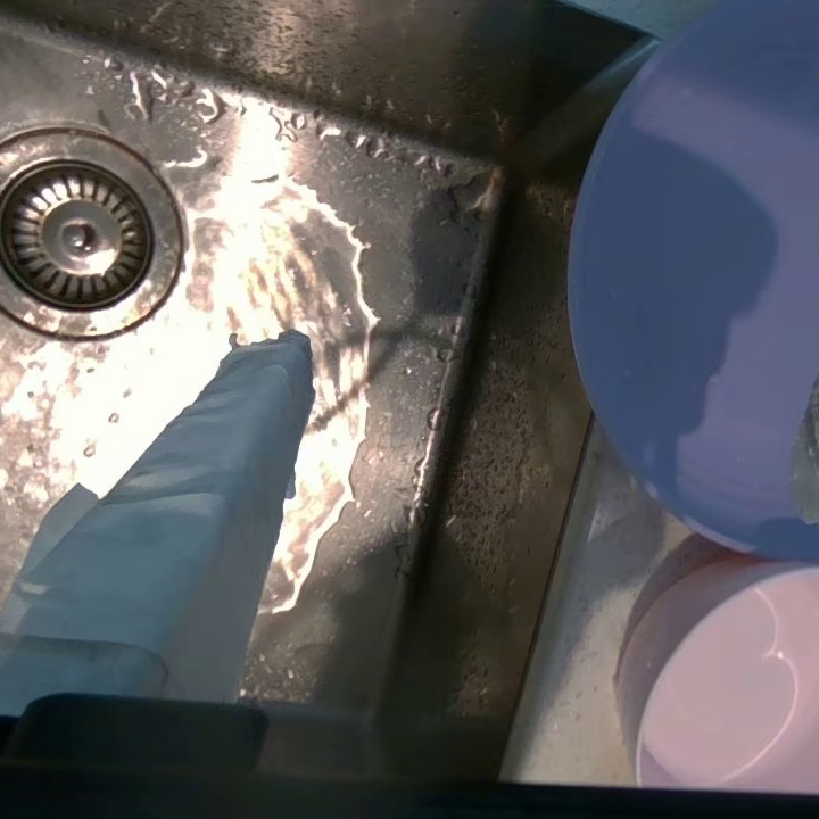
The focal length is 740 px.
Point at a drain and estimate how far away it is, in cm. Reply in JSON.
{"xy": [71, 234], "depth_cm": 43.3}
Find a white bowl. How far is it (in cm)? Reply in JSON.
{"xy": [753, 706], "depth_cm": 30.1}
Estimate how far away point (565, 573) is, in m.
0.302
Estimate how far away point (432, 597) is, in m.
0.463
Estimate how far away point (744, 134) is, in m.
0.251
